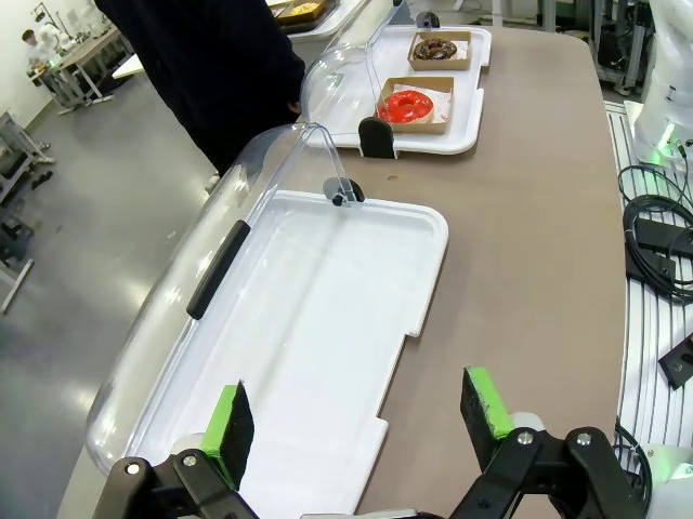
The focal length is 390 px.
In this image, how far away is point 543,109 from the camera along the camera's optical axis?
1.995ft

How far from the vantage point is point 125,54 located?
406.8 centimetres

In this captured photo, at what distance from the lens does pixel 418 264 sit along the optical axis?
19.31 inches

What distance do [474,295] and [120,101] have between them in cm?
445.8

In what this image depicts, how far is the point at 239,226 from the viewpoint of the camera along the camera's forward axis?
1.086ft

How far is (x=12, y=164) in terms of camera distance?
10.408 ft

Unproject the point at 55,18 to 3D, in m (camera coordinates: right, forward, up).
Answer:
(-3.694, 3.250, 3.126)

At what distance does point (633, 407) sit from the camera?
445mm

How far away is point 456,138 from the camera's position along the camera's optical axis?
58.8cm

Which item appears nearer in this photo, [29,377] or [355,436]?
[355,436]

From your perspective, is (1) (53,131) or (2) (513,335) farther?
(1) (53,131)

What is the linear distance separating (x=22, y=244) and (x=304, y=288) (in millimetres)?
3417

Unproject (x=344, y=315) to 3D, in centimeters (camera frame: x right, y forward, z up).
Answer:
(-0.1, 48.0, -6.3)

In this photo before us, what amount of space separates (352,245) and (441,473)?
0.311 meters

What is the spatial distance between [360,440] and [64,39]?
18.529ft

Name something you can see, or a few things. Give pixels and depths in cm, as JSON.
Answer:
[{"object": "empty tray", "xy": [326, 314], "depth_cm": 48.6}]

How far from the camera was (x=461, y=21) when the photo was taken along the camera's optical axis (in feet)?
8.580

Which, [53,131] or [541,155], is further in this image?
[53,131]
